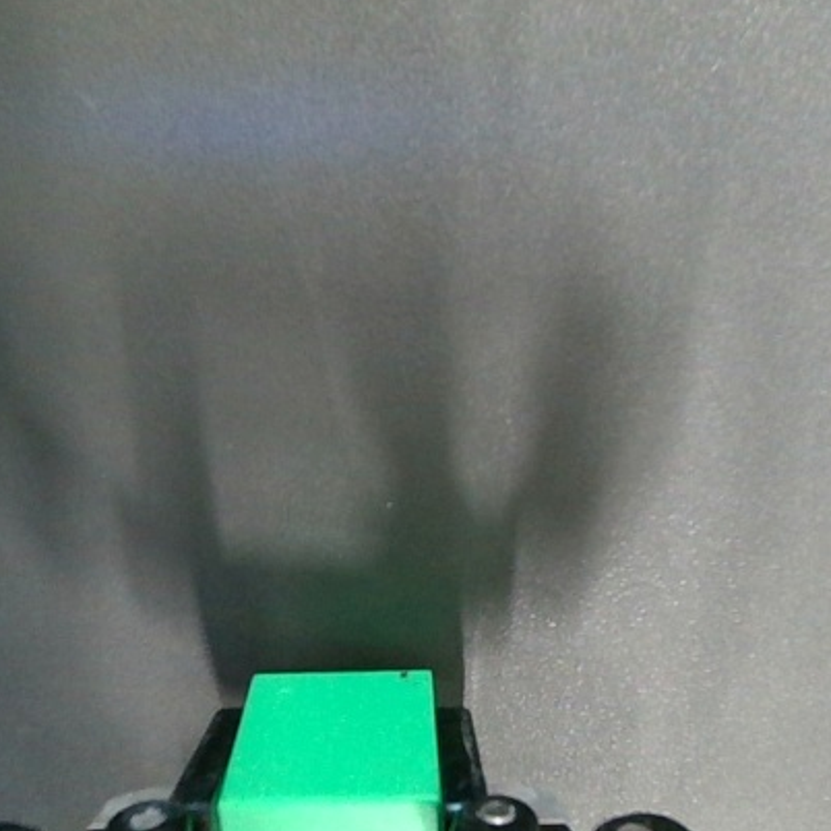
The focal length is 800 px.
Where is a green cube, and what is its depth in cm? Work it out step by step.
Location: (331, 809)
Opposite edges: (215, 817), (441, 813)
Span in pixels = sqrt((441 - 215)^2 + (817 - 813)^2) = 226 px
Actual span ≈ 3.3 cm
Depth = focal length * actual span / span in pixels = 800 * 3.3 / 226 = 11.7 cm
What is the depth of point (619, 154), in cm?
11.8
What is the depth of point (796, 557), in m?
0.141
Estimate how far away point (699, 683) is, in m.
0.153
